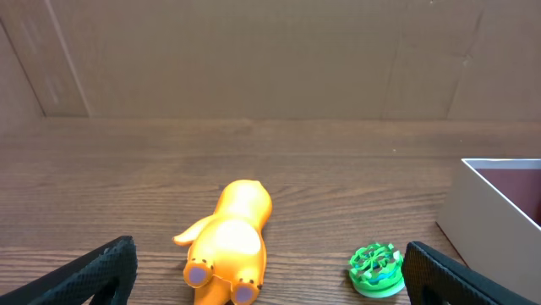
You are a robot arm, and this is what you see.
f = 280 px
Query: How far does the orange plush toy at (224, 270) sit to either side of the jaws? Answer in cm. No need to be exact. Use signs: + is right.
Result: -4
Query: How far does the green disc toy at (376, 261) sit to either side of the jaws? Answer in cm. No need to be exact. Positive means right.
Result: 10
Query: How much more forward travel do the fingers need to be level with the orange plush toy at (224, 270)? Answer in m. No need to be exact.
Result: 0.08
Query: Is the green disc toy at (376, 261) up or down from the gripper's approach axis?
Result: down
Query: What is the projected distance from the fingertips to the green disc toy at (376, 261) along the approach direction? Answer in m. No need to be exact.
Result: 0.11
